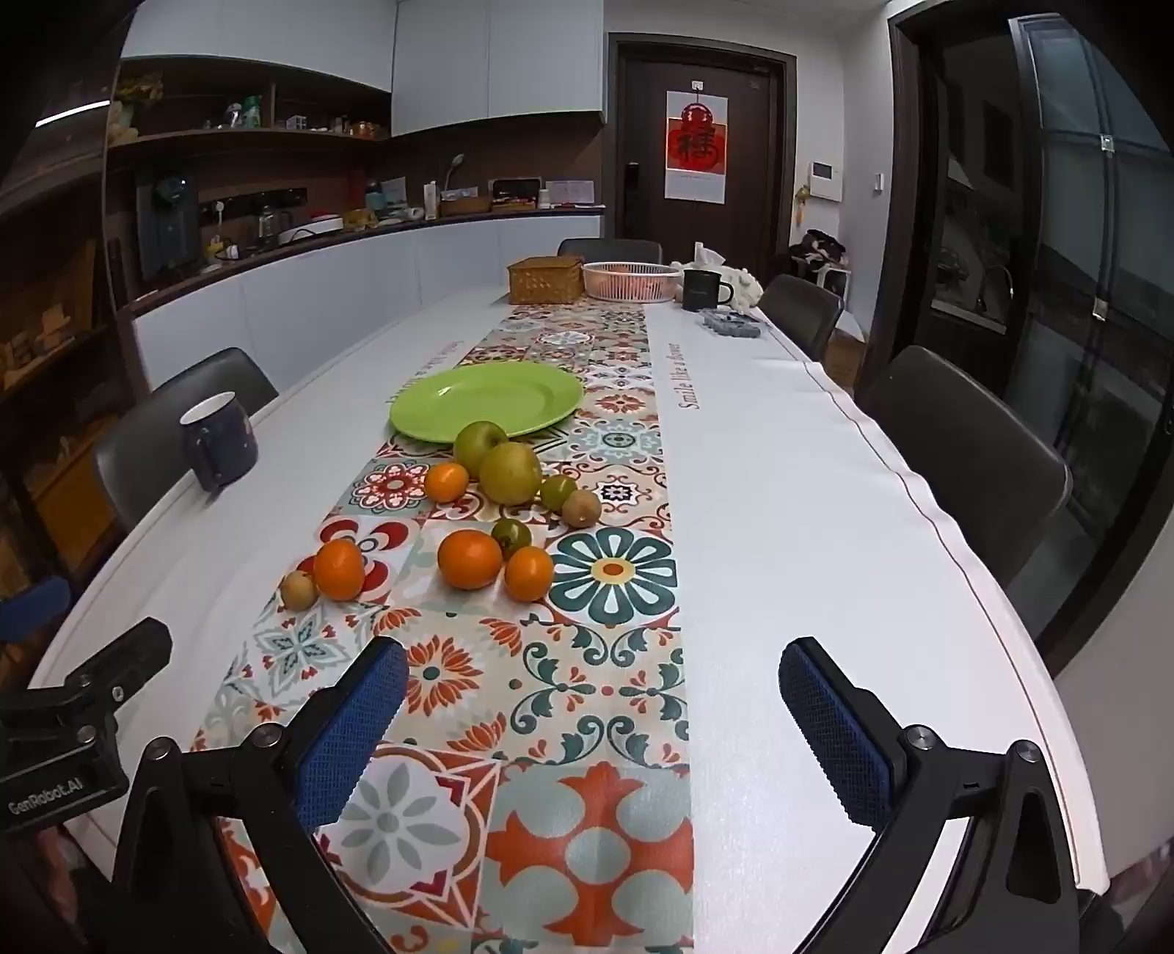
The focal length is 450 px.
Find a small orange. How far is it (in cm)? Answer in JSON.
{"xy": [470, 555], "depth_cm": 27.5}
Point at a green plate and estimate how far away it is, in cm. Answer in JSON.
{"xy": [519, 395], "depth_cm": 53.4}
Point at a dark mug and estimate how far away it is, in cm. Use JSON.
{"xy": [218, 432], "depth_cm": 36.1}
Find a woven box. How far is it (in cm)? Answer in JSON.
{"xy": [548, 279], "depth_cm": 97.7}
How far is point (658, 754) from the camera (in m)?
0.202
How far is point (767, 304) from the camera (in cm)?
100.0
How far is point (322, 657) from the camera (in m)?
0.238
